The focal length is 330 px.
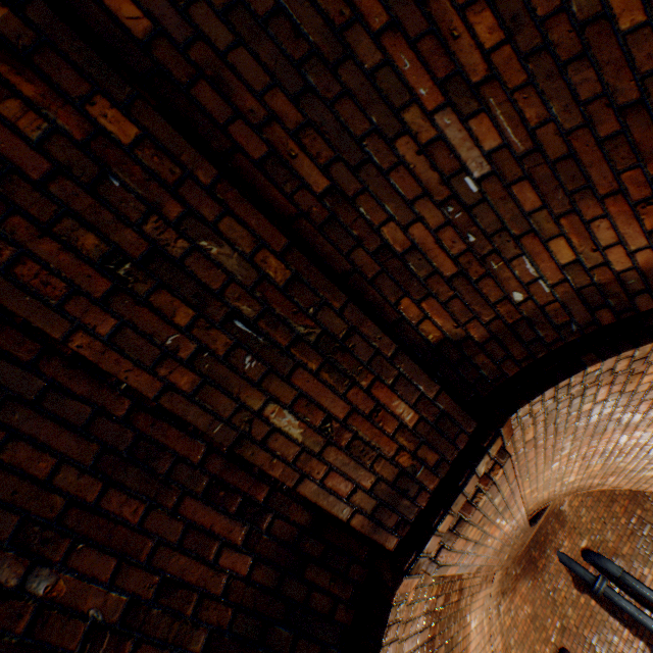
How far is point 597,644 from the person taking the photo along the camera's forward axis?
6.96 metres

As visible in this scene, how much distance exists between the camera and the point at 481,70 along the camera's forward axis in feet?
4.17

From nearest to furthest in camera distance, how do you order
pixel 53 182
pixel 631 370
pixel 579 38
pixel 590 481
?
pixel 53 182 → pixel 579 38 → pixel 631 370 → pixel 590 481

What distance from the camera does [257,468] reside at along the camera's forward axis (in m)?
1.48

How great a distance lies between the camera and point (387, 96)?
1311 mm

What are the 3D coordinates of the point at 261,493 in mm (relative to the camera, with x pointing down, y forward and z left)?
(755, 1479, 293)

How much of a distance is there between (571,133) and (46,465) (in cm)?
237

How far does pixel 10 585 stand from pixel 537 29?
2.60 meters

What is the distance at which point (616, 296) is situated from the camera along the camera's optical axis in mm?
1715

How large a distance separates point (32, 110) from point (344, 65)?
1.07 m

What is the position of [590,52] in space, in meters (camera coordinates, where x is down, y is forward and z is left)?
(-1.02, 1.21, -0.98)

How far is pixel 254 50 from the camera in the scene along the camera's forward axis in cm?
122

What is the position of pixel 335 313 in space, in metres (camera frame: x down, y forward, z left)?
(-0.06, 1.44, -0.04)

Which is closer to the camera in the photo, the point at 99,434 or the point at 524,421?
the point at 99,434

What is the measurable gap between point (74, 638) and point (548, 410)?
2605mm

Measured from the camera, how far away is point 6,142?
3.26 feet

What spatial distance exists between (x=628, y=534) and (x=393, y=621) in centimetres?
1019

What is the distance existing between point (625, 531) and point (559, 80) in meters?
11.1

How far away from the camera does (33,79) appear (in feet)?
3.29

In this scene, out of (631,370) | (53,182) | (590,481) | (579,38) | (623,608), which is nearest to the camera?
(53,182)

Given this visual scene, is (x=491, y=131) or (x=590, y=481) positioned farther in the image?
(x=590, y=481)

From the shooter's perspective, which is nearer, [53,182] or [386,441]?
[53,182]

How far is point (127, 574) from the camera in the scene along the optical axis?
3.90 ft
